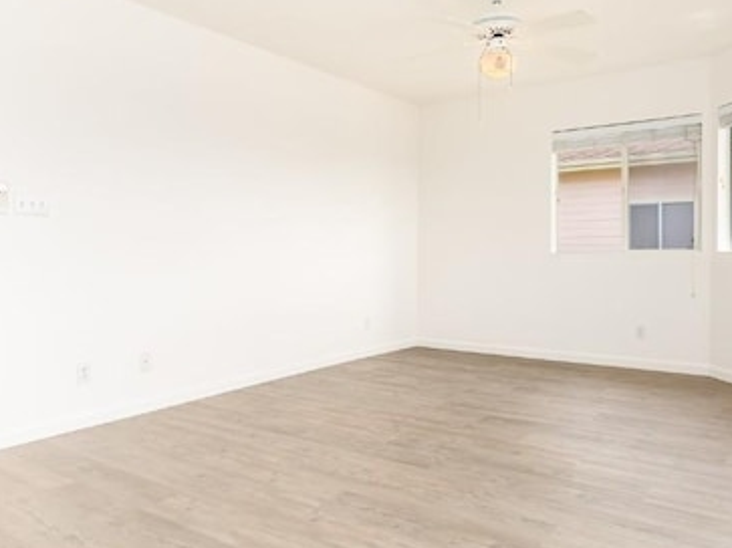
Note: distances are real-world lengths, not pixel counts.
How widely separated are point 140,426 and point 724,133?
4.91m

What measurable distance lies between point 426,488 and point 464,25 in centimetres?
297

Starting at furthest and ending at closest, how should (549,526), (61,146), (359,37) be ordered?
(359,37)
(61,146)
(549,526)

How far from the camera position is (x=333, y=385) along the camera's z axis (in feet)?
15.7

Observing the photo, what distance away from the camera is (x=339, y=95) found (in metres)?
5.64

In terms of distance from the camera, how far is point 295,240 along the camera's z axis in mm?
5247

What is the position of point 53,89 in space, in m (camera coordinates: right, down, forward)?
(-1.82, -1.09, 3.59)

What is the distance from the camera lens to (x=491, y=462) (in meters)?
3.01

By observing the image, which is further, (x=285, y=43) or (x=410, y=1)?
(x=285, y=43)

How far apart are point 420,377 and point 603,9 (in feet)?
10.4

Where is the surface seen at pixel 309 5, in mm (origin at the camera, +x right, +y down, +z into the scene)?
(-361, -1778, 3857)

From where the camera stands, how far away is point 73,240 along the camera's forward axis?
3.74 metres

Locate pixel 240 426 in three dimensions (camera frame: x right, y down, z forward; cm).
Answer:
(-75, 92, 375)

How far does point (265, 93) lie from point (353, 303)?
2.17 meters

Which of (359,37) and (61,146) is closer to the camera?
(61,146)

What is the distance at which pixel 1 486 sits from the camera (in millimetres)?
2888

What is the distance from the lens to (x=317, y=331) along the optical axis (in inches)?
216

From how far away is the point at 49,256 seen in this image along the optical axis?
143 inches

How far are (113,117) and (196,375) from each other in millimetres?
1874

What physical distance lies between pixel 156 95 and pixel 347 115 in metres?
2.07

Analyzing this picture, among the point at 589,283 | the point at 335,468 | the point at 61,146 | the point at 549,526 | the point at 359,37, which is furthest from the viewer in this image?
the point at 589,283

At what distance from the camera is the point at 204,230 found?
14.7 feet

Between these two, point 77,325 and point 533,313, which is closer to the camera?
point 77,325
